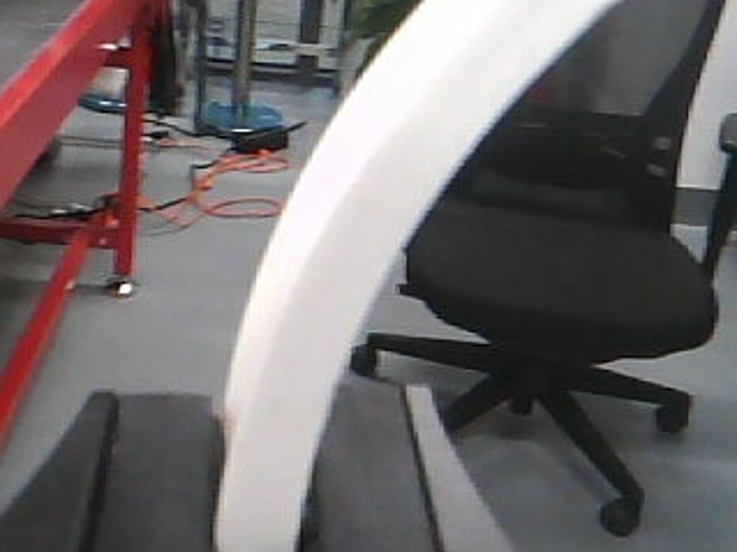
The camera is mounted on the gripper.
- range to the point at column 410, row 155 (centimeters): 8
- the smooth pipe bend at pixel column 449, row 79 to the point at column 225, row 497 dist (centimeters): 4
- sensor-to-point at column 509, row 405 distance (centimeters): 232
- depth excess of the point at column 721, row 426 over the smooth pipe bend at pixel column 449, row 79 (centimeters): 228
